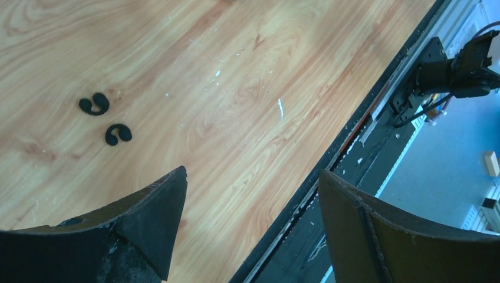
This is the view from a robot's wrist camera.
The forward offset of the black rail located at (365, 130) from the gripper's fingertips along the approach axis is 23.4 cm.
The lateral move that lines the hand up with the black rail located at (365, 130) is 20.5 cm right.
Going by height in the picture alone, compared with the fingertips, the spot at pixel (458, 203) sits lower.
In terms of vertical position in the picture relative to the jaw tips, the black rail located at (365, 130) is further up.
